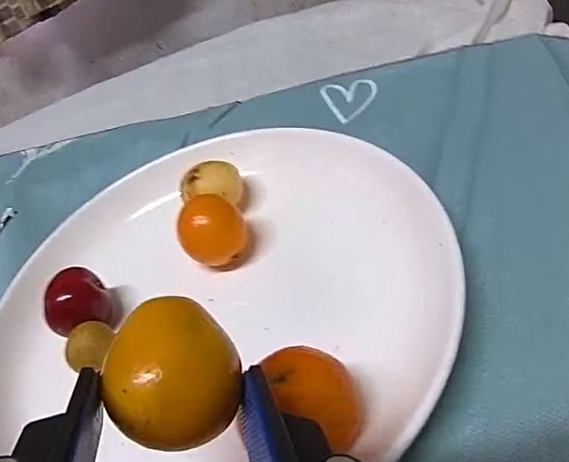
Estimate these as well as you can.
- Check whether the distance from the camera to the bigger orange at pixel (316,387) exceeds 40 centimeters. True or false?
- False.
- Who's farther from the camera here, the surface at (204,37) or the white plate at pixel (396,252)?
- The farther one is the surface at (204,37).
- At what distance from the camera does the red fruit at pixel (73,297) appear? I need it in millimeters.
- It's roughly 228 millimeters from the lens.
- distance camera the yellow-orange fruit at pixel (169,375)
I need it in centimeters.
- 10.4 centimeters from the camera.
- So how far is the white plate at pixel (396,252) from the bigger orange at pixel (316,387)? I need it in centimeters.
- Around 9.3 centimeters, point to point.
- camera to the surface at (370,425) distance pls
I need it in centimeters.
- The depth is 16.3 centimeters.
